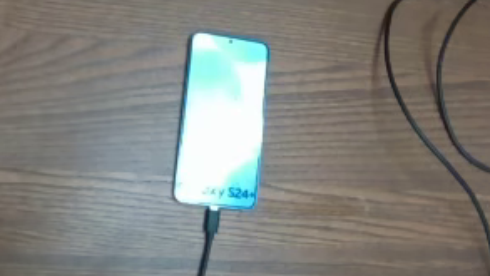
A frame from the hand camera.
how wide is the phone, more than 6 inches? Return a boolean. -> false
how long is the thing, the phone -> roughly 6.1 inches
